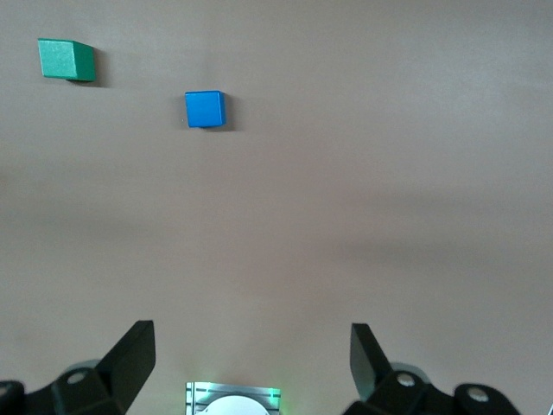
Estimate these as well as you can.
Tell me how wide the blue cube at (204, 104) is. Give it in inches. Close to 2.1 in.
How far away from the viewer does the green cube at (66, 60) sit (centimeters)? Roughly 46.1 cm.
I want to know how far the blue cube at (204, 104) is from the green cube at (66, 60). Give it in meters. approx 0.198 m
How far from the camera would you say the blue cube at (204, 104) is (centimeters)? Maybe 48.1 cm.
